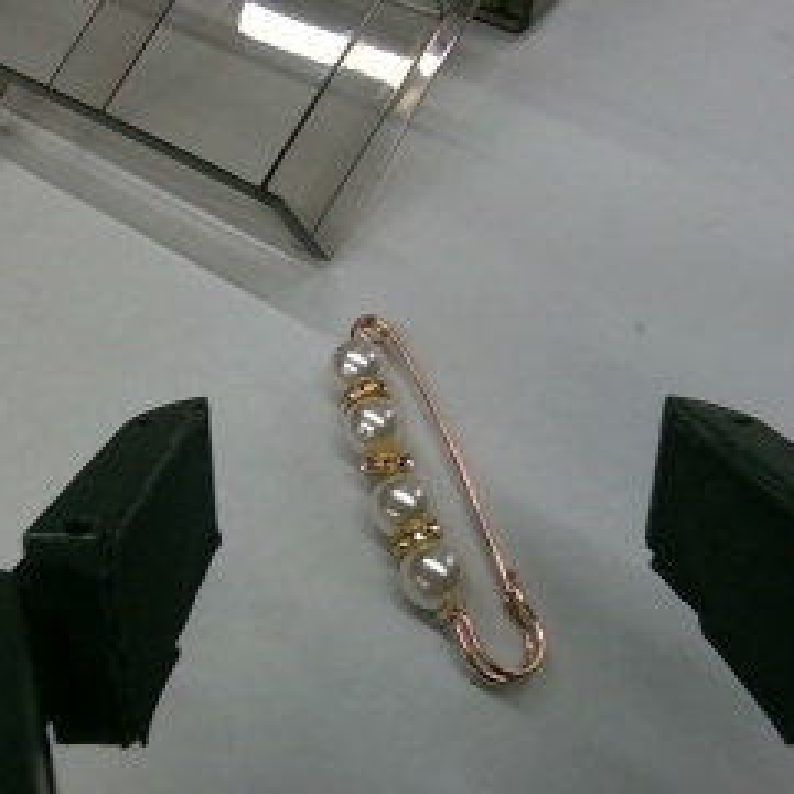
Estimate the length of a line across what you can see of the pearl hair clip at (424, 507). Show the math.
Real size ≈ 7.2 cm
Opposite edges: (347, 342), (508, 683)
Size in the image = √((508 - 347)² + (683 - 342)²) = 377 px
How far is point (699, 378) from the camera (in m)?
0.146
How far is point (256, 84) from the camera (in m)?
0.197
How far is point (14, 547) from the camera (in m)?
0.135
